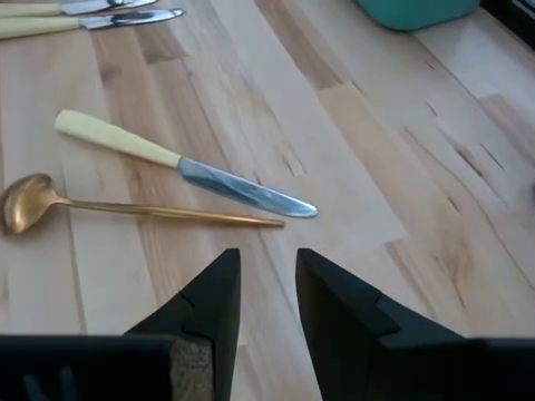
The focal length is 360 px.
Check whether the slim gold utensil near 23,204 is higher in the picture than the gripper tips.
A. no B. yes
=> B. yes
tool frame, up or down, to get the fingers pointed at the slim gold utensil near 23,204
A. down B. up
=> A. down
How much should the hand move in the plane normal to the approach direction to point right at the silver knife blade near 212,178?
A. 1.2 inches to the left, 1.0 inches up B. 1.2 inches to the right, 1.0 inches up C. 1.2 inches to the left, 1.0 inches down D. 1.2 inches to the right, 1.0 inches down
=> C. 1.2 inches to the left, 1.0 inches down
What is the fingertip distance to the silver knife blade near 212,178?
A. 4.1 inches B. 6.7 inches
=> B. 6.7 inches
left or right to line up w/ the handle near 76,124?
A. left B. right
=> A. left
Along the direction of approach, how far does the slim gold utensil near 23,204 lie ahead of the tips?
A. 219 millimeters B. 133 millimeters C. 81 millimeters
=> B. 133 millimeters
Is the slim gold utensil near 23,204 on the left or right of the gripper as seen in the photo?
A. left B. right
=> A. left
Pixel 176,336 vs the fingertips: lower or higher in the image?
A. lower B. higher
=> A. lower
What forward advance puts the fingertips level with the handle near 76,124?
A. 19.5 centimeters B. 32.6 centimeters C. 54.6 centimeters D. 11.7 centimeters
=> A. 19.5 centimeters
